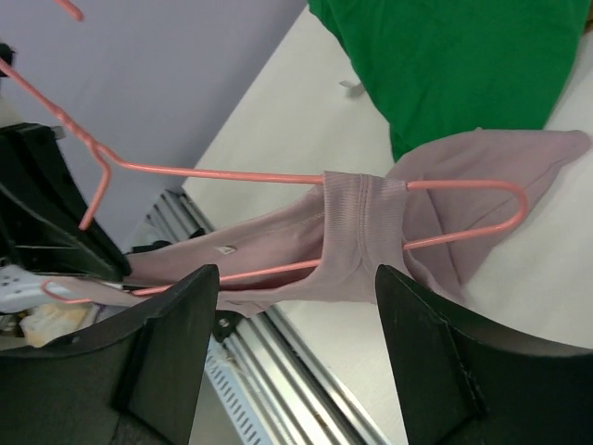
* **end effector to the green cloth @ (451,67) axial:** 336mm.
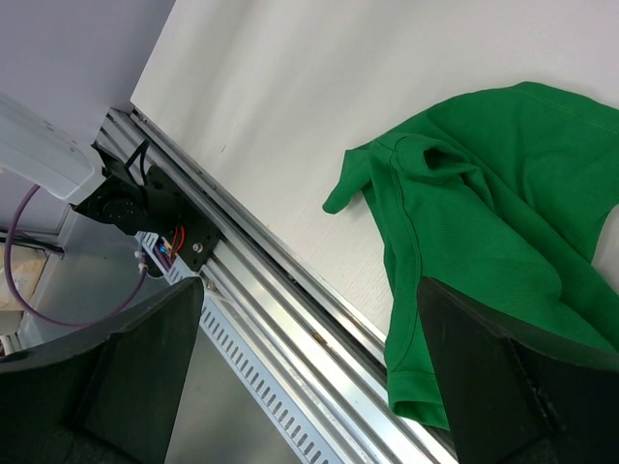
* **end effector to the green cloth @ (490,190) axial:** 148mm.
